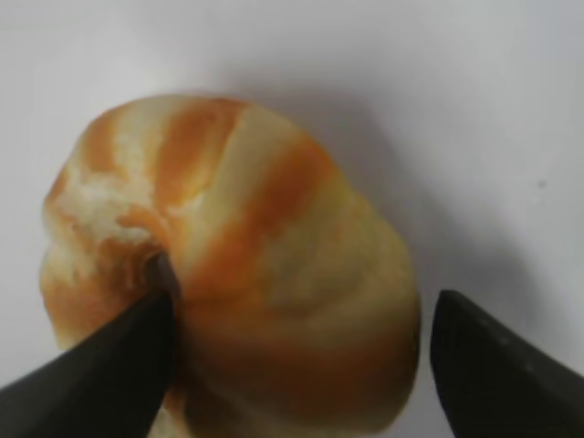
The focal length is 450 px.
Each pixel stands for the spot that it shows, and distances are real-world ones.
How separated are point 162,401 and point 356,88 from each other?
0.306 ft

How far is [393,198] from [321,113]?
33 millimetres

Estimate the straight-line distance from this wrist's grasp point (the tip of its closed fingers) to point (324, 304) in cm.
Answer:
2.8

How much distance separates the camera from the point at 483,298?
14.1 cm

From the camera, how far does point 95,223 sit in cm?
10.1

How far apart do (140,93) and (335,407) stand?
93 mm

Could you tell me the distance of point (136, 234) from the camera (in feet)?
0.336

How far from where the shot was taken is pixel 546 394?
2.83 inches

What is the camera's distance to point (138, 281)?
0.354 ft

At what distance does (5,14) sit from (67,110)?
2.8 centimetres

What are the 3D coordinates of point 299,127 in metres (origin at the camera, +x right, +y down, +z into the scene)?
(0.001, -0.022, 0.126)

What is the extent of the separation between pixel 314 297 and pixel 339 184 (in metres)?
0.027

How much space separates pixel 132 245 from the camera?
10.5 centimetres

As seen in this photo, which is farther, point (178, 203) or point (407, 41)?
point (407, 41)

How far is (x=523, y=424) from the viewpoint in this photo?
0.076 m

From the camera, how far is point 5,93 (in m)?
0.121

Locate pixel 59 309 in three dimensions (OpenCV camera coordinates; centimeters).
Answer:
(-5.7, 2.5, 10.9)

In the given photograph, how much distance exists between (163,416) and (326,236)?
57 mm

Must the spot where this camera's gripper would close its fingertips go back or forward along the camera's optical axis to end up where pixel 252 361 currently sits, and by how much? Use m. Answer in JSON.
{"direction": "back", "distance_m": 0.028}

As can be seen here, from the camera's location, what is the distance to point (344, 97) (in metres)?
0.125

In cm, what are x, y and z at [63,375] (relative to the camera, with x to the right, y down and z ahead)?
(-4.0, 2.9, 7.9)

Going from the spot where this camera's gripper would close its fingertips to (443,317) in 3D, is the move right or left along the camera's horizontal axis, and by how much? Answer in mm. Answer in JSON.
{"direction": "right", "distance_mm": 34}

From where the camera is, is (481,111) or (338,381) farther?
(481,111)

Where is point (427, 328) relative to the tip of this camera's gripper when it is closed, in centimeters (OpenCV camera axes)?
(4.0, 0.6, 2.2)

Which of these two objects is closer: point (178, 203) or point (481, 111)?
point (178, 203)
